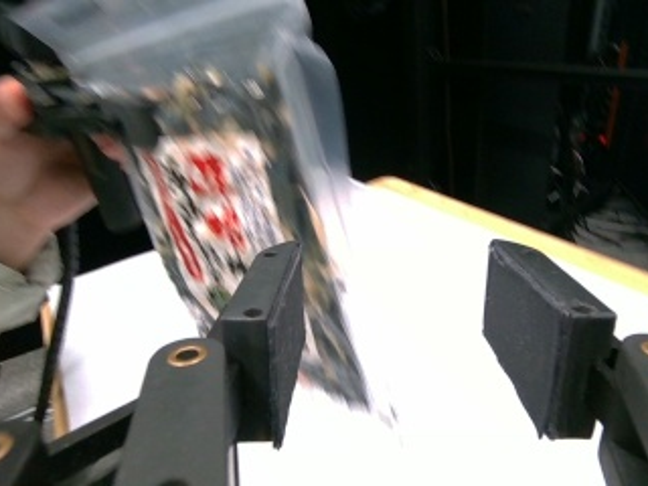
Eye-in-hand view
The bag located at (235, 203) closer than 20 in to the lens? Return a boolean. True
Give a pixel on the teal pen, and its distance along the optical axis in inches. I don't see the teal pen anywhere in the frame.
